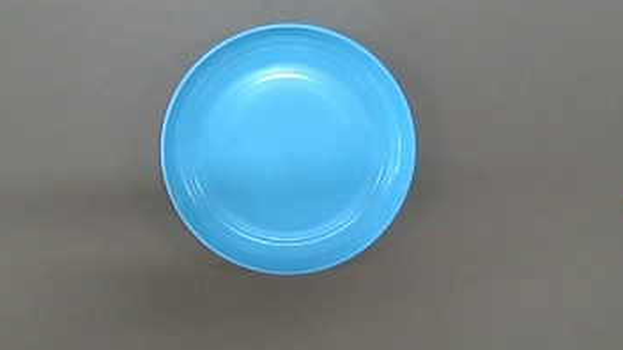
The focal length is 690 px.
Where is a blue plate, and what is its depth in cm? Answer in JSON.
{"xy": [289, 140], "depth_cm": 54.9}
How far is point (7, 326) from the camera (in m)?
0.570
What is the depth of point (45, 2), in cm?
53.7
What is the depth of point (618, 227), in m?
0.570
